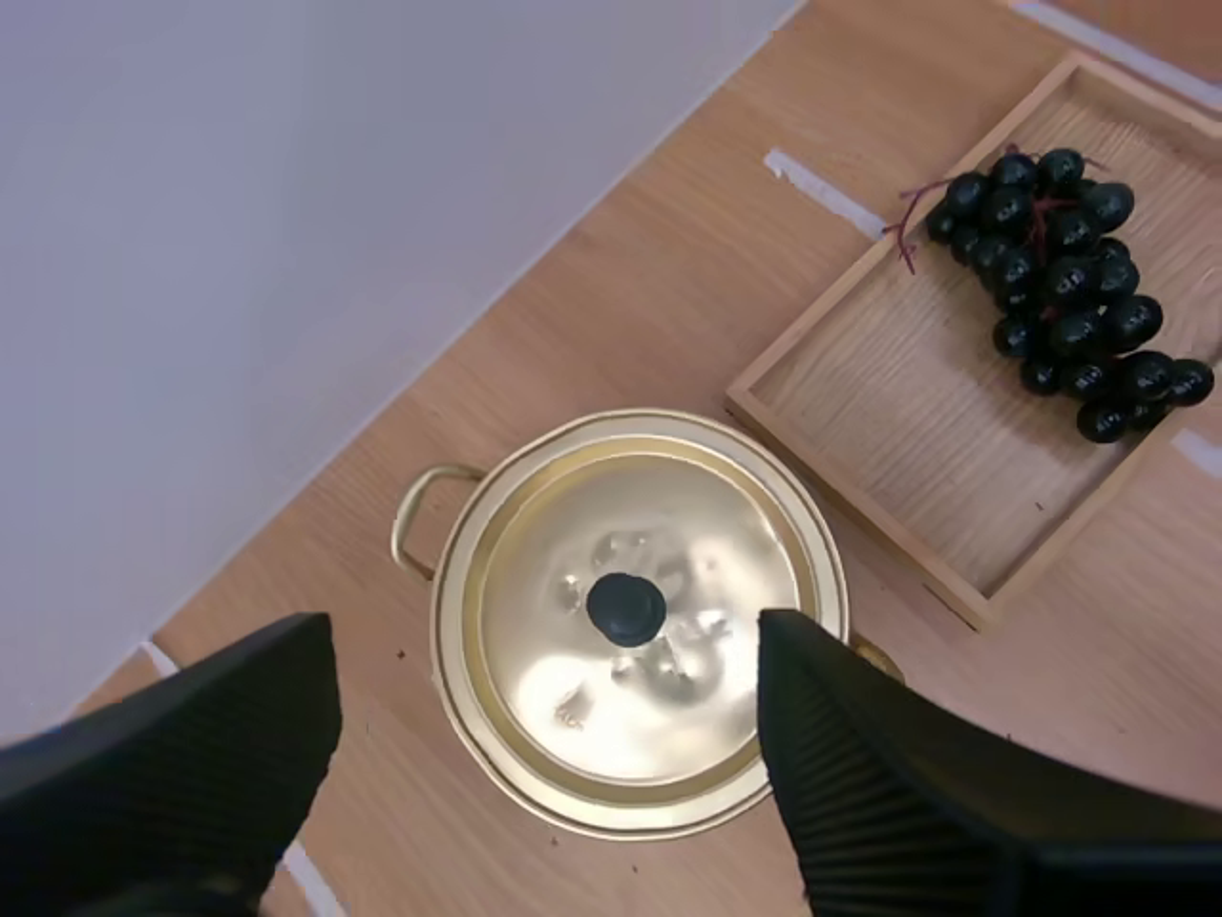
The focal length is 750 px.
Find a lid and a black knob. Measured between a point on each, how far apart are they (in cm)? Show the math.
Lid: at (617, 558), depth ≈ 23.6 cm
Black knob: at (625, 606), depth ≈ 23.1 cm
Gap in the image plane ≈ 1.4 cm
Depth gap = 23.6 - 23.1 = 0.5 cm
Straight-line distance = √(gap in the image plane² + depth gap²) = √(1.4² + 0.5²) = 1.5 cm
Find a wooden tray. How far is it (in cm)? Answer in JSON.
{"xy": [884, 392], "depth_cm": 30.6}
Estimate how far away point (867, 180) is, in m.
0.327
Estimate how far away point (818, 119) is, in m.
0.334
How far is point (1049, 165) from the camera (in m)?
0.284
